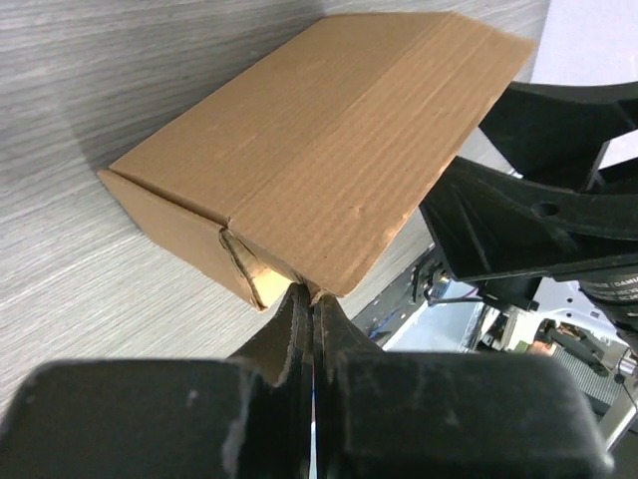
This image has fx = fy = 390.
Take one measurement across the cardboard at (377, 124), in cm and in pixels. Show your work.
Actual size ≈ 19.6 cm
Edges: (185, 260), (507, 34)
Size in pixels = √((507 - 185)² + (260 - 34)²) = 393 px
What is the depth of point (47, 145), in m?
0.169
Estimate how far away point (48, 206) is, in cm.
17.8
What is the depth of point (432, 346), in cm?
77.0
